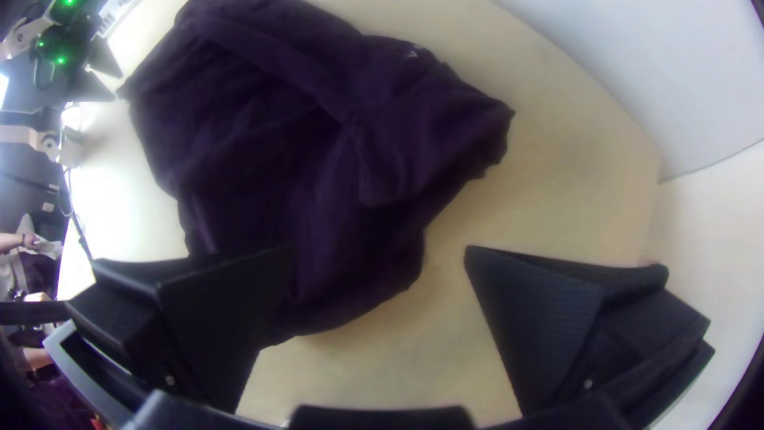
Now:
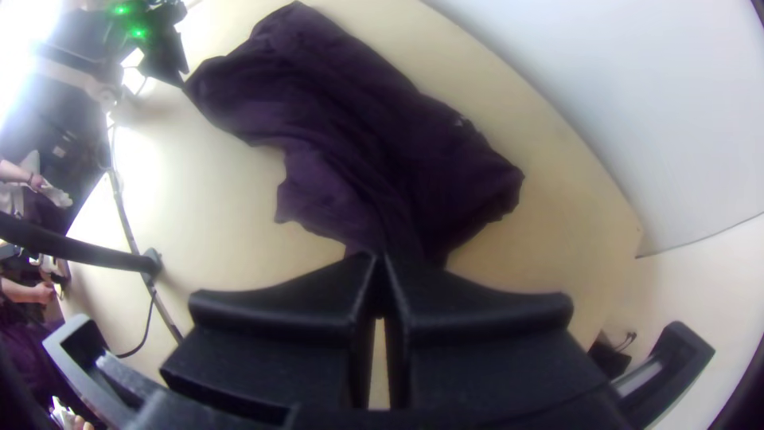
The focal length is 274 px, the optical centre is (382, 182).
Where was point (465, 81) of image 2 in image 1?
[414, 12]
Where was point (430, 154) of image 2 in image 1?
[371, 105]
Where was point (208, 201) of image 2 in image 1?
[152, 220]
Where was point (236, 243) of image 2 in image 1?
hidden
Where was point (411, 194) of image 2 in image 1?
[355, 163]
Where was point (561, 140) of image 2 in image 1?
[547, 62]
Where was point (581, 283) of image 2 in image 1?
[600, 234]
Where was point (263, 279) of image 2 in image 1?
hidden
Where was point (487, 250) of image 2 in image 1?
[475, 214]
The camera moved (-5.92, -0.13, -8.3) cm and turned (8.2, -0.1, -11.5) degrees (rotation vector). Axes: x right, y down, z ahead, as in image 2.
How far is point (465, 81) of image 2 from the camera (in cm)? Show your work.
Same point in image 1: (414, 12)
Lens distortion: too large to triangulate
Estimated depth: about 45.8 cm
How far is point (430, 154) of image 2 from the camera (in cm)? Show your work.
Same point in image 1: (371, 105)
Lens distortion: small
Without the rotation = (371, 105) rotated by (-8.2, 0.1, 11.5) degrees = (383, 145)
Shift in x = 383 - 430 = -47 px
Pixels from centre = 383 - 382 = 1 px
Depth = (focal length * move right - pixels from centre * move ahead) / shift = (274 * (-5.92) - 1 * (-8.3)) / (-47) = (-1622.08 - (-8.3)) / (-47) = -1613.78 / (-47) = 34.3 cm
